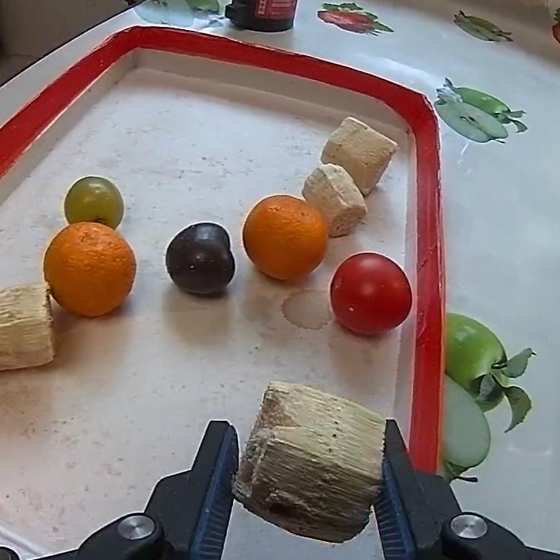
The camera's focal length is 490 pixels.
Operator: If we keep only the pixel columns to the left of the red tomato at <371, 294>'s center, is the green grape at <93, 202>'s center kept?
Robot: yes
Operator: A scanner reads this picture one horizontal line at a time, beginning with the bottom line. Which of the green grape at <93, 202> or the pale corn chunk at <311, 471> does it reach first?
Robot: the pale corn chunk
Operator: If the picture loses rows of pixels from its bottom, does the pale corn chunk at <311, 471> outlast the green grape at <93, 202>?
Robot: no
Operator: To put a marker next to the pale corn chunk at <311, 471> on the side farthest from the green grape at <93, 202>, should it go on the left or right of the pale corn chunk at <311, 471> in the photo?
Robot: right
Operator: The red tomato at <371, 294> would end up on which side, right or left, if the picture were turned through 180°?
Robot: left
